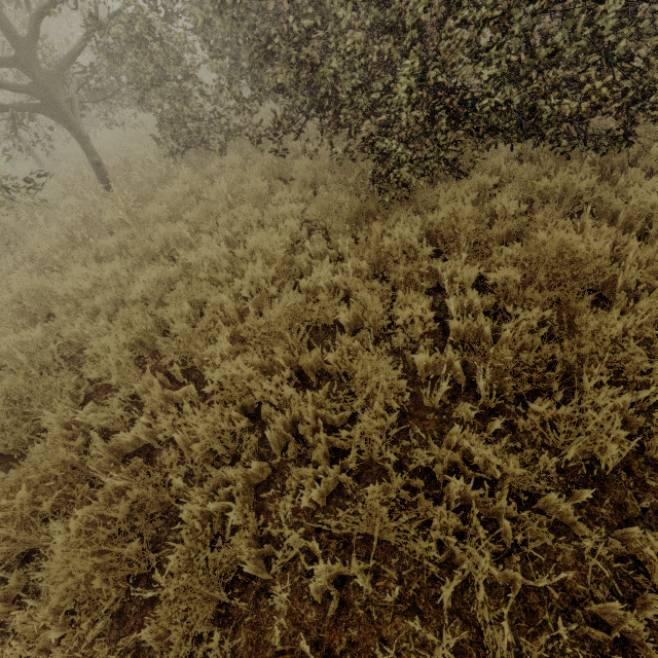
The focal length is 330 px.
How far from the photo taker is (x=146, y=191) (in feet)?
23.2

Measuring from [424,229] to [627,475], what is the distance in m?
3.39

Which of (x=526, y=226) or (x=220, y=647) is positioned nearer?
(x=220, y=647)

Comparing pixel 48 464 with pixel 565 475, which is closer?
pixel 565 475

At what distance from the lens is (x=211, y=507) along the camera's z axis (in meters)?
2.37

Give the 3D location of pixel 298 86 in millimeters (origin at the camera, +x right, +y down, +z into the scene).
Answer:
(-523, -4174, 5672)

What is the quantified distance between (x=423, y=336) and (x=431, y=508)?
178 cm

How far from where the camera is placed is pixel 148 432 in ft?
10.4

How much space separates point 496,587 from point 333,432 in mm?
1538

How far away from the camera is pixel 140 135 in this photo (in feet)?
35.7

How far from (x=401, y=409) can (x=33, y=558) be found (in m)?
3.34

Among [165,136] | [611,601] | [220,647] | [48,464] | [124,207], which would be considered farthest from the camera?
[165,136]

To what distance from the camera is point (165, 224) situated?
233 inches

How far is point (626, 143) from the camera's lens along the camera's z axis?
4211 mm

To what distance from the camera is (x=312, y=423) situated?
111 inches

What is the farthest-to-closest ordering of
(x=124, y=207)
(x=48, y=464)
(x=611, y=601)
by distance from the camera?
(x=124, y=207) → (x=48, y=464) → (x=611, y=601)

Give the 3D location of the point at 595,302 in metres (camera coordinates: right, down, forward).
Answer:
(2.81, -0.28, 3.47)

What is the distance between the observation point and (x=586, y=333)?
264 cm

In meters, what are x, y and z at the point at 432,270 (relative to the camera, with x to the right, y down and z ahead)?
(1.27, -0.72, 4.06)

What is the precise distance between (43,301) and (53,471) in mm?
3725

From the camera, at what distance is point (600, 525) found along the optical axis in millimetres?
2195

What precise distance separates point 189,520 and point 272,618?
2.78 feet

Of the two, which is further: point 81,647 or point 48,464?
point 48,464
